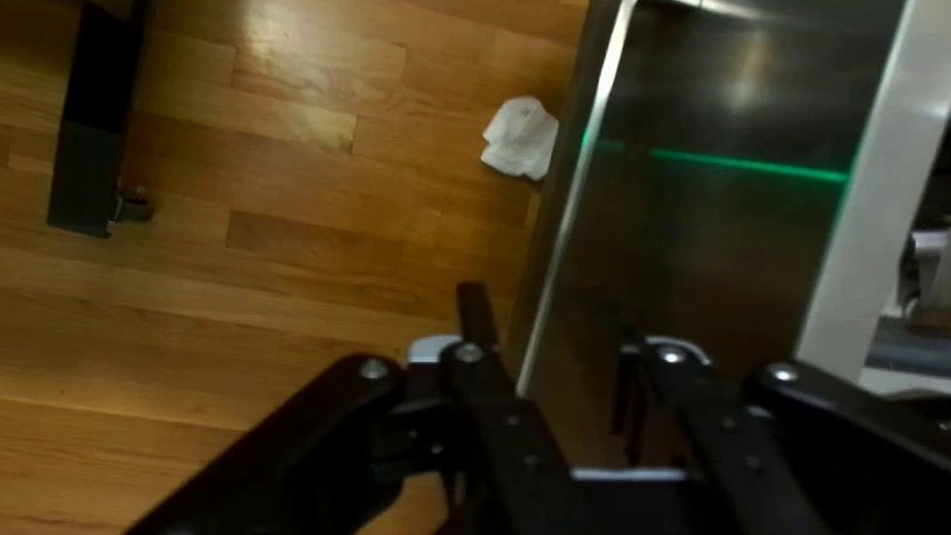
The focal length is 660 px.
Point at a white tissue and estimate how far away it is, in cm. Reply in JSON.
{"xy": [519, 135], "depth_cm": 100.0}
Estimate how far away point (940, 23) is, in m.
0.139
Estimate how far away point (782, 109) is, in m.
0.175
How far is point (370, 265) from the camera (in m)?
1.018
